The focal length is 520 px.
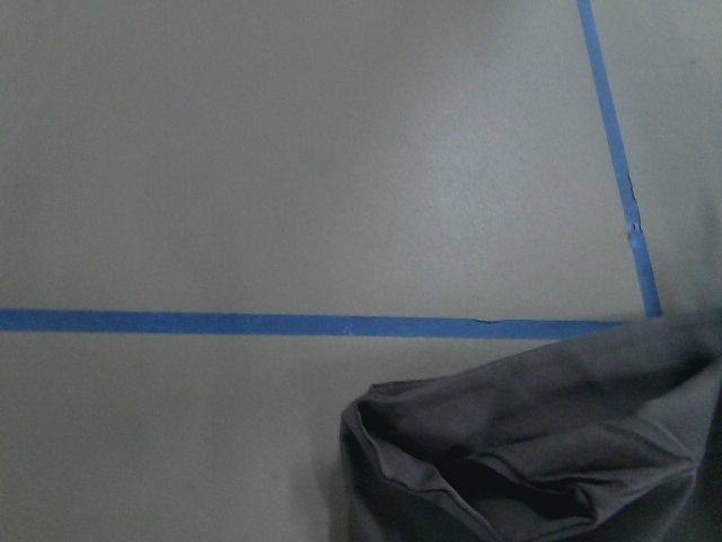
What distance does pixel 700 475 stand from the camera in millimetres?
251

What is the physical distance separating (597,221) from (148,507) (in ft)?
0.87

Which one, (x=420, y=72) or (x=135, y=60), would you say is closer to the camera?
(x=135, y=60)

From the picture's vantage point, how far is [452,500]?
0.21 metres

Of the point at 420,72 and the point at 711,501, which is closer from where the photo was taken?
the point at 711,501

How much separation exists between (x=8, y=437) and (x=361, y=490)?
0.15m

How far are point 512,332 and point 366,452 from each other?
97 mm

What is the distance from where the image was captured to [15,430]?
21.3cm

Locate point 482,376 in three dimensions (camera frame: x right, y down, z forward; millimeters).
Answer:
(56, 47, 242)

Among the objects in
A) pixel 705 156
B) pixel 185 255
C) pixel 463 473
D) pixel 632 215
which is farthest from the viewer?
pixel 705 156

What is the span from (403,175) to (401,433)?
13.5 centimetres

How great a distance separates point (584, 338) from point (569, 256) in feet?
0.15

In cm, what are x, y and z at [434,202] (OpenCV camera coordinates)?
(3.9, -3.8, 28.1)

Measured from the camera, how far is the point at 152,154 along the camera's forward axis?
0.26 metres

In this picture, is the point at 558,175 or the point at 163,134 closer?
the point at 163,134

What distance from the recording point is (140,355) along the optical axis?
230 millimetres

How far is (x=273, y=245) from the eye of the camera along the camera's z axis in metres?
0.26

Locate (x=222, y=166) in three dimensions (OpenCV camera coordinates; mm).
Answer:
(-71, -55, 267)

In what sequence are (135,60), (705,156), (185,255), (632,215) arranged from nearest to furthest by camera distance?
(185,255), (135,60), (632,215), (705,156)

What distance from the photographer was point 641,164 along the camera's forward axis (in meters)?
0.32

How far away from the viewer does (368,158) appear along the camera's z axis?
0.28 m

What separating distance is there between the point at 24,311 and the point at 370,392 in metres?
0.16

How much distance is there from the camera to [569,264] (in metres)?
0.28
